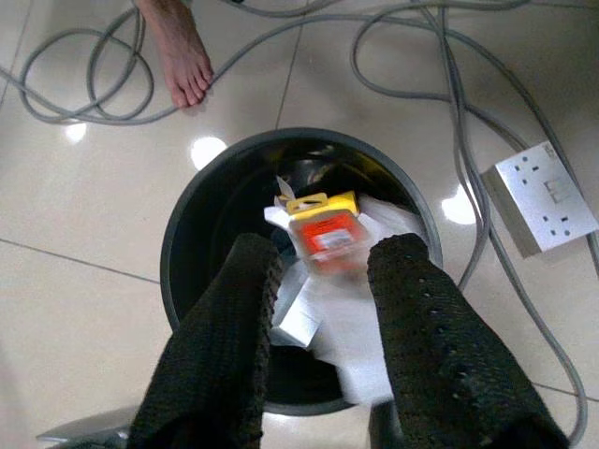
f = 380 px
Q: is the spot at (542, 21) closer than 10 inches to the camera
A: no
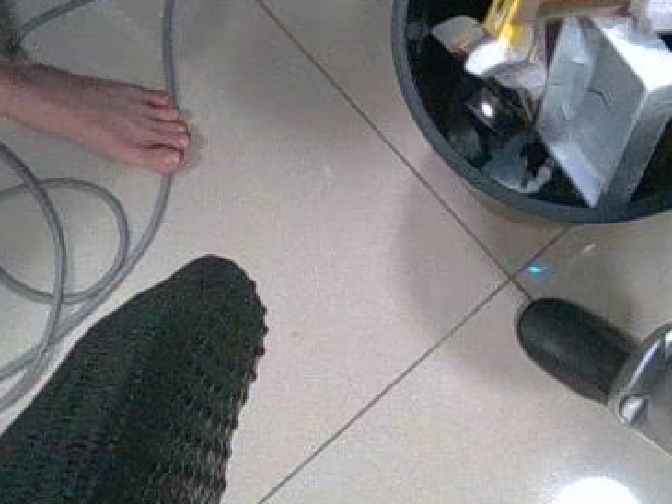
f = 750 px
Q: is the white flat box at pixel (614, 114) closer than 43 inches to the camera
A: yes
